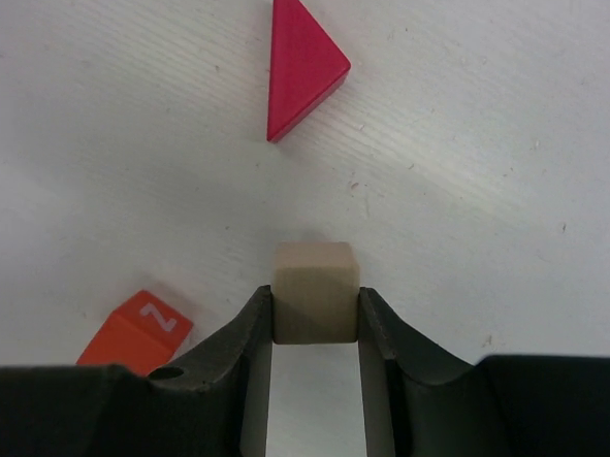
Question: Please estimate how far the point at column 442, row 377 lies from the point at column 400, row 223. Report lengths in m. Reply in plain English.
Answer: Best guess: 0.121 m.

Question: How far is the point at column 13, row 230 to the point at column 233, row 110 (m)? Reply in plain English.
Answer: It's about 0.110 m.

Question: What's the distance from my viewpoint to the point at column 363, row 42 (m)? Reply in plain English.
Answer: 0.169 m, roughly.

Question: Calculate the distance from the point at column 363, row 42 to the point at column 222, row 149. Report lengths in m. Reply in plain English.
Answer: Around 0.074 m, point to point.

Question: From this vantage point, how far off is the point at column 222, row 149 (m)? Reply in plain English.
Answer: It's 0.176 m away.

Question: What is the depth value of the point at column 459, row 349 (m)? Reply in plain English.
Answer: Roughly 0.193 m from the viewpoint.

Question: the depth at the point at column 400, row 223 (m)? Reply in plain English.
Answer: Around 0.182 m.

